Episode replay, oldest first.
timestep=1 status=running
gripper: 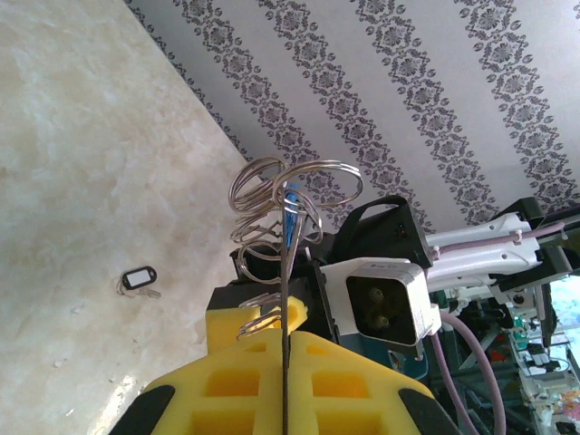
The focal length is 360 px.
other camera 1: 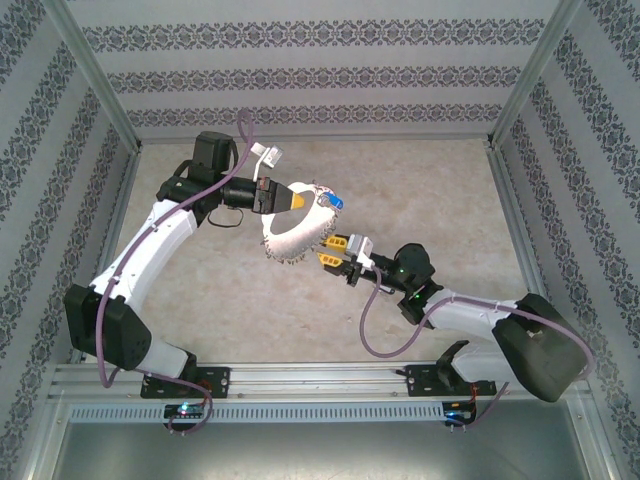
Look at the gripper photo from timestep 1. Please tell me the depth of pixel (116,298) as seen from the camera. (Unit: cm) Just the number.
39.4
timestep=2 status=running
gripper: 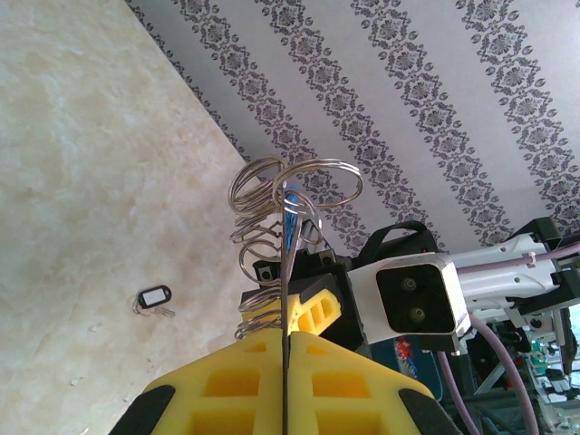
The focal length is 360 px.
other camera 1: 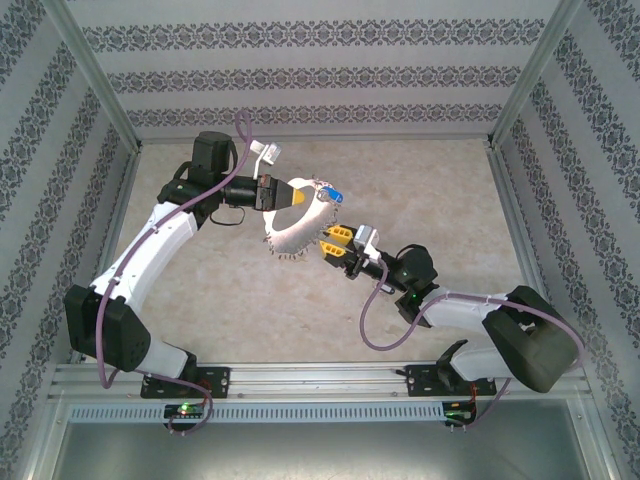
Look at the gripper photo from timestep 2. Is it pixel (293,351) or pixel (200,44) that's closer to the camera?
pixel (293,351)
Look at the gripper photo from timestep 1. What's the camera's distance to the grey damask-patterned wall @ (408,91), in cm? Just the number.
65.1
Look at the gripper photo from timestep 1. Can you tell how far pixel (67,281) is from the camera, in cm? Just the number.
35.9
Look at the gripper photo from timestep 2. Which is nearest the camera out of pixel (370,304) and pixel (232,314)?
pixel (370,304)
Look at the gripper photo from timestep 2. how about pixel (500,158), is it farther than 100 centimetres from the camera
No
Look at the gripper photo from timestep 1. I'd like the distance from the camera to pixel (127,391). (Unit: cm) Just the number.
36.4
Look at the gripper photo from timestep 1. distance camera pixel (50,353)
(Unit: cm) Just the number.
32.3
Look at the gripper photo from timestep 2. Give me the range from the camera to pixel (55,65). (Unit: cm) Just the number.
44.8
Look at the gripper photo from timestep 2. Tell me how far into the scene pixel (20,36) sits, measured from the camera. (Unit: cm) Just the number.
42.4
